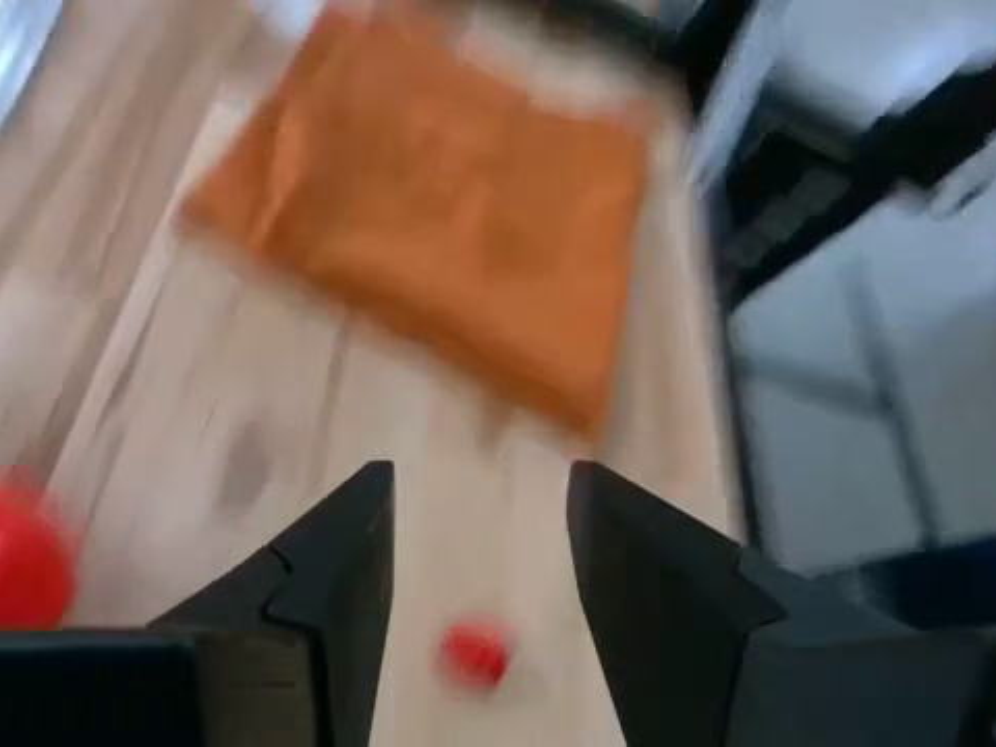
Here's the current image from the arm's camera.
From the wrist camera view, how far is the orange cloth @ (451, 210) from the fingertips? Approximately 28.1 centimeters.
From the wrist camera view, how far is the small red berry from the fingertips? Approximately 16.7 centimeters.
